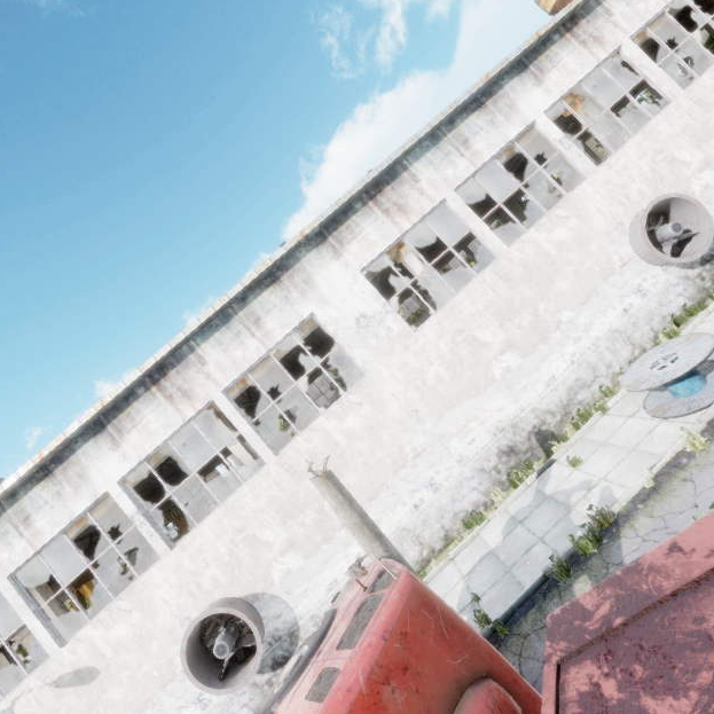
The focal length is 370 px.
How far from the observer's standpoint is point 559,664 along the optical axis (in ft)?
7.96

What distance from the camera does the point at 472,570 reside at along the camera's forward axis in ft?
30.4

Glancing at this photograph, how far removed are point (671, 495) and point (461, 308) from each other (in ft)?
22.1

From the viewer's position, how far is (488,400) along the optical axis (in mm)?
11349

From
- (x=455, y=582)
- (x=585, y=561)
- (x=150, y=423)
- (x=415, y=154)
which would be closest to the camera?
(x=585, y=561)

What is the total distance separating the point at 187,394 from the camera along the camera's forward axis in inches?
445

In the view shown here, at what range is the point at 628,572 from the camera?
2.56m

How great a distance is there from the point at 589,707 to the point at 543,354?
1060 cm

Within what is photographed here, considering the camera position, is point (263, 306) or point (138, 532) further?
point (138, 532)

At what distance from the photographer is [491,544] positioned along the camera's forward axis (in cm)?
952

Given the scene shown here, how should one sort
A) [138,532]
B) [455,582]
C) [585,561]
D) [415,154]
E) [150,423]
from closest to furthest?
[585,561], [455,582], [150,423], [415,154], [138,532]

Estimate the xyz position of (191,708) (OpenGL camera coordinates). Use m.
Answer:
(-4.71, -10.03, -10.57)

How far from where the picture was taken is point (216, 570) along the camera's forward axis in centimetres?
1088

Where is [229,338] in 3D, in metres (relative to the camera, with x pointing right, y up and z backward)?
(-3.98, 0.59, -11.46)

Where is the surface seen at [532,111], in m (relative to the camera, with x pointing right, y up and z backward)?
(5.84, 8.19, -12.16)

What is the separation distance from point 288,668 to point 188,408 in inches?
297

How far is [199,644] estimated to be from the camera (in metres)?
10.8

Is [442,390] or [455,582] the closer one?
[455,582]

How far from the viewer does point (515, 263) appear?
11.7 meters

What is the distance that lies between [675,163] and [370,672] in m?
16.3

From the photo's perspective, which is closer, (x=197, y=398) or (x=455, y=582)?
(x=455, y=582)

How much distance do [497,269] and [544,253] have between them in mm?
1617

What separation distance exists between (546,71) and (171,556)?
19589mm
